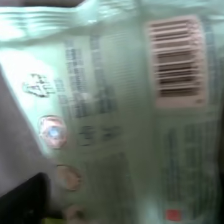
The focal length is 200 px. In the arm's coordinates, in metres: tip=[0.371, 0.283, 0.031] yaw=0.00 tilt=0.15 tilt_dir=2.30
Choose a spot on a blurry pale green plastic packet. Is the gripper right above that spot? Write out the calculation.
Blurry pale green plastic packet: at (114, 112)
Going straight down, the gripper lands at: (127, 171)
Offset right in the picture ≈ -0.004 m
Offset up in the picture ≈ 0.037 m
Picture right, in the arm's axes = (cos(yaw), sin(yaw)) = (cos(0.00), sin(0.00)) = (1.000, 0.000)
Picture up, in the arm's axes = (-sin(yaw), cos(yaw)) = (0.000, 1.000)
Move = offset right · picture right + offset up · picture up = -0.004 · (1.000, 0.000) + 0.037 · (0.000, 1.000) = (-0.004, 0.037) m
New position = tip + move = (0.371, 0.283) + (-0.004, 0.037) = (0.367, 0.320) m
Length of the move = √((-0.004)² + 0.037²) = 0.037 m
Lined up (within 0.02 m)? 0.037 ≥ 0.02, so no
